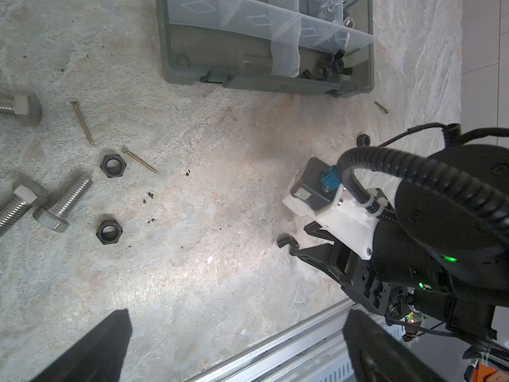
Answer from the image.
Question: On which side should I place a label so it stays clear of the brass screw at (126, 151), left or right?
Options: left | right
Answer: right

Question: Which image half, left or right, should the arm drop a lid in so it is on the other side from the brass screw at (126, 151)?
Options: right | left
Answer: right

